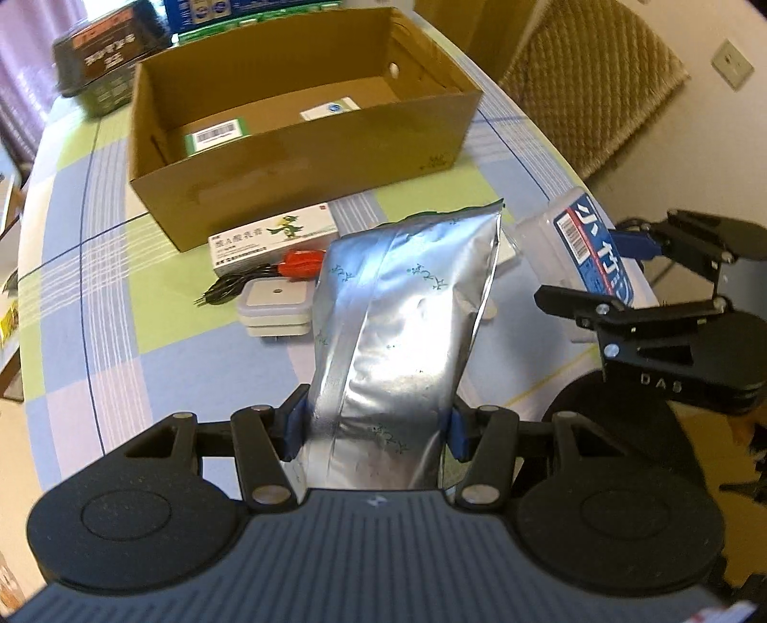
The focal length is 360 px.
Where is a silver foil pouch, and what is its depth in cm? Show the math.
Pixel: (403, 336)
Endpoints: (312, 311), (465, 365)
Size in the image = √((465 − 312)² + (365 − 311)²) = 162 px
Real size ≈ 5.8 cm
Distance from the camera = focal length × real size / size in the image = 360 × 5.8 / 162 = 12.9 cm
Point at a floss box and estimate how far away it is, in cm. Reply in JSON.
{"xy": [585, 245], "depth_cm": 17.3}
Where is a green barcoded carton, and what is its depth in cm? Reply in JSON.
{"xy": [216, 137], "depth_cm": 25.0}
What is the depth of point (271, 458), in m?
0.07
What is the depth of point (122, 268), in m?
0.32
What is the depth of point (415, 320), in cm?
11.9
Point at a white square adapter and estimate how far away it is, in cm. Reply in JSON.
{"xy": [276, 312], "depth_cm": 27.6}
